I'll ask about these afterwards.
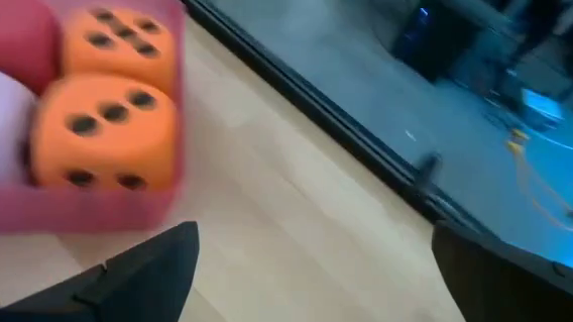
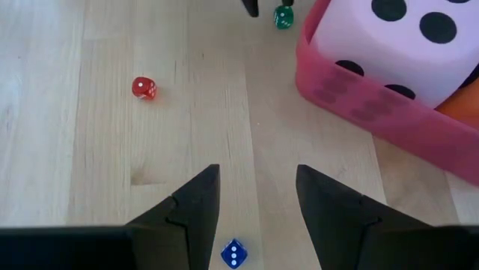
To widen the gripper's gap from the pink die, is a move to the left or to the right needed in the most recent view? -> Left.
